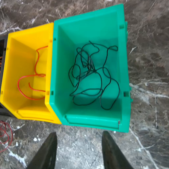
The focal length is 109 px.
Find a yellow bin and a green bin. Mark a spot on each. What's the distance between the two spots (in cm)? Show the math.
Yellow bin: at (24, 34), depth ~ 23.2 cm
Green bin: at (124, 63), depth ~ 14.7 cm
Gap across the image ~ 18.9 cm
Depth gap = 23.2 - 14.7 = 8.5 cm
Straight-line distance = sqrt(gap across the image**2 + depth gap**2) = sqrt(18.9**2 + 8.5**2) = 20.7 cm
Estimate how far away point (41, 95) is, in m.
0.278
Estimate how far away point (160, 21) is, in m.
0.208
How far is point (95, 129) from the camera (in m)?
0.222
